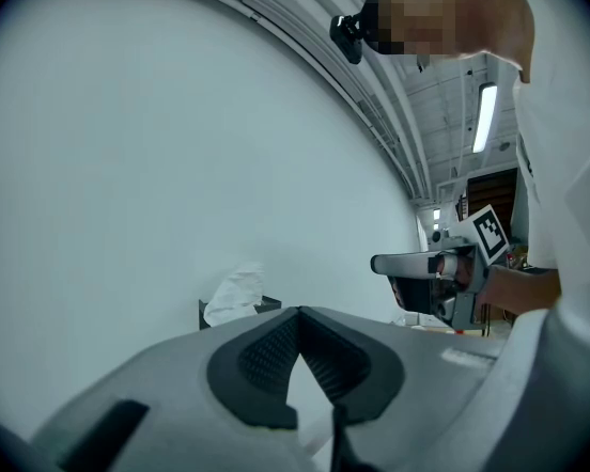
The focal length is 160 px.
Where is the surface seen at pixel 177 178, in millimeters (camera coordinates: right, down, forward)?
(-276, -134, 318)

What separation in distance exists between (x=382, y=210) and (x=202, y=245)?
4.864ft

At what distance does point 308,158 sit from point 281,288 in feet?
1.844

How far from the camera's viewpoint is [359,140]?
1.280 m

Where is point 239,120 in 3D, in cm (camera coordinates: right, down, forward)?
(-18.3, -38.9, 45.2)

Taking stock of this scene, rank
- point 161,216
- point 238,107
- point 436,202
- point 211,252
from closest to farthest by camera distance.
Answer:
point 161,216, point 211,252, point 238,107, point 436,202

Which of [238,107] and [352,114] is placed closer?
[238,107]

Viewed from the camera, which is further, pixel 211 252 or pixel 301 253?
pixel 301 253

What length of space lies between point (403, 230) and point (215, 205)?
2.433 m

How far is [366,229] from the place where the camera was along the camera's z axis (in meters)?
1.039

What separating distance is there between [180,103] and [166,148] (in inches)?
6.51

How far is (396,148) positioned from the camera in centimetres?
180.6

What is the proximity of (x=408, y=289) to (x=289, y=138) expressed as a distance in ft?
2.184

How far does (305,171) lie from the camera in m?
0.655

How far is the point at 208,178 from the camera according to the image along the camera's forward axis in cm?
37.3

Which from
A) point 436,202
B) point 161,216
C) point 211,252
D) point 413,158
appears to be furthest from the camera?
point 436,202

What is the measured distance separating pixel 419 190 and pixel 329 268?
3297 mm

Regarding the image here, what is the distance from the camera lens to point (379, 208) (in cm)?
134.3

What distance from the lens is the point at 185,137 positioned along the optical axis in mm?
330

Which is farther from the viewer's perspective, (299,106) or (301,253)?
(299,106)

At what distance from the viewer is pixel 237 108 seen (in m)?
0.448

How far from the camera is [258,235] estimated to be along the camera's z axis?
461mm

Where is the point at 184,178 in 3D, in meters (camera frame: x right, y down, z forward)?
(-0.265, -0.137, 0.328)
